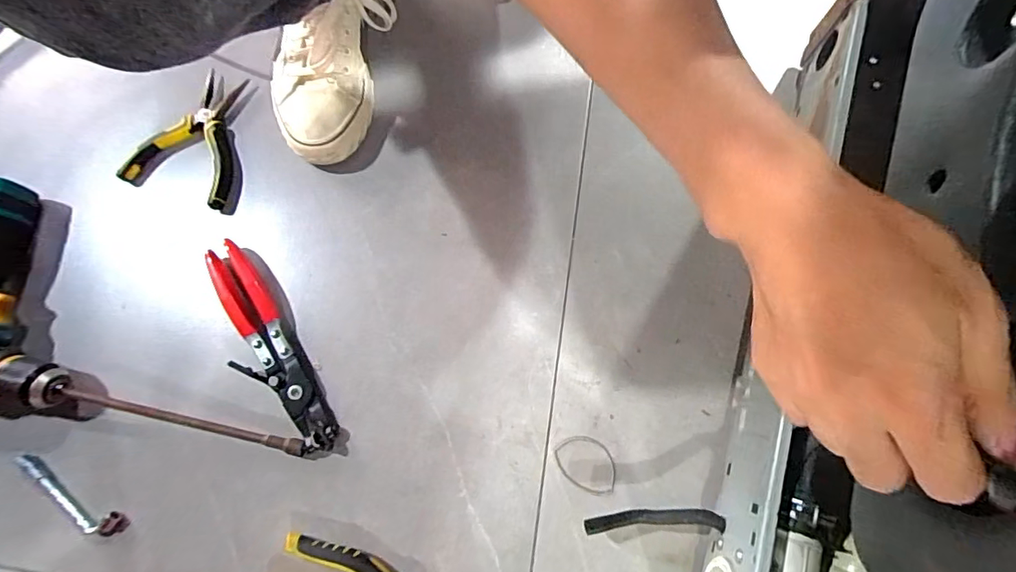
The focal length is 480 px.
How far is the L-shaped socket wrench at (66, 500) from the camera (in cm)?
39.3
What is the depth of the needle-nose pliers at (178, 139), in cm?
49.4
